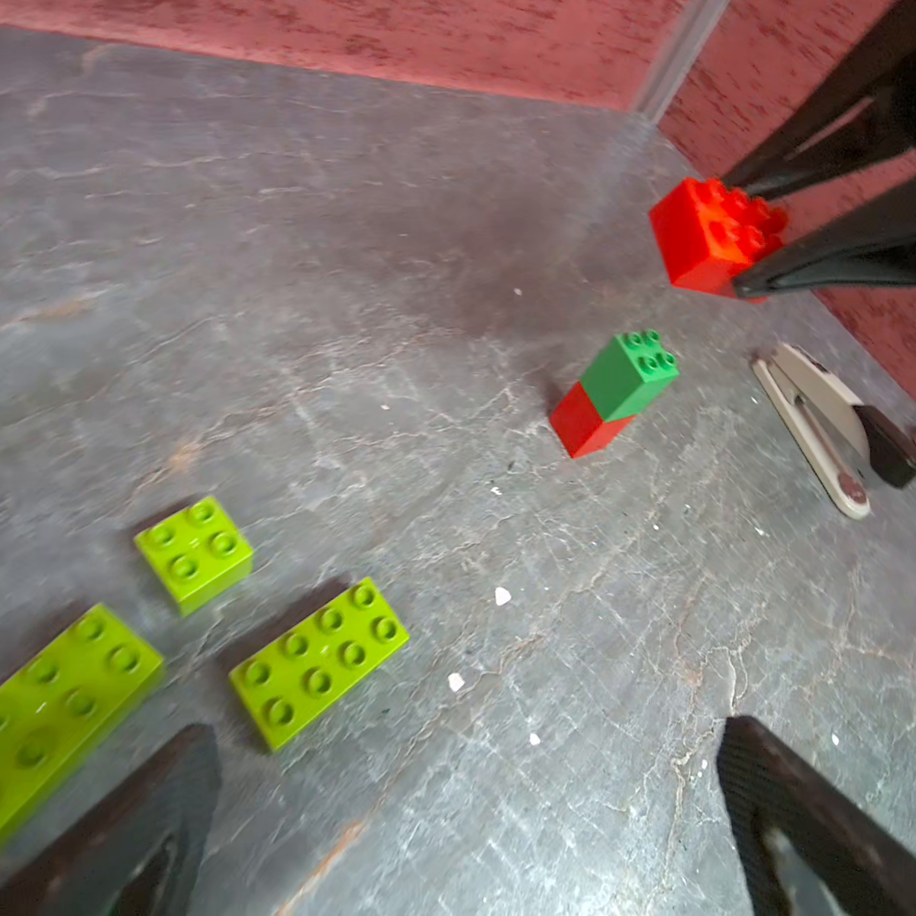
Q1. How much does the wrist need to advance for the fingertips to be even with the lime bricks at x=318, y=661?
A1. 3.3 inches or so.

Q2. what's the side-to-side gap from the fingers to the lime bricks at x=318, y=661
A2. Close to 2.3 inches left.

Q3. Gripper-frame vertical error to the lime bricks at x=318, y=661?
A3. You'd move 2.8 inches down.

